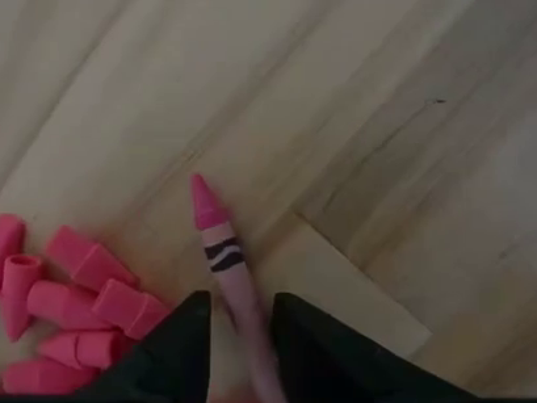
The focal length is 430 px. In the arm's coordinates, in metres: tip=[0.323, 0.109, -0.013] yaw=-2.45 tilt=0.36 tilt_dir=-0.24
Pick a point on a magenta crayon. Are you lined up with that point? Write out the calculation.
Magenta crayon: pixel (226, 261)
Going straight down, the gripper lands at: (248, 313)
Offset right in the image ~ -0.004 m
Offset up in the image ~ 0.015 m
Image right, in the arm's axes = (cos(yaw), sin(yaw)) = (cos(-2.45), sin(-2.45)) = (-0.770, -0.638)
Image up, in the arm's axes = (-sin(yaw), cos(yaw)) = (0.638, -0.770)
Move = offset right * image right + offset up * image up = -0.004 * (-0.770, -0.638) + 0.015 * (0.638, -0.770) = (0.013, -0.009) m
New position = tip + move = (0.323, 0.109) + (0.013, -0.009) = (0.336, 0.100) m
Distance to move = sqrt(0.013**2 + (-0.009)**2) = 0.016 m
Lined up (within 0.02 m)? 0.016 < 0.02, so yes
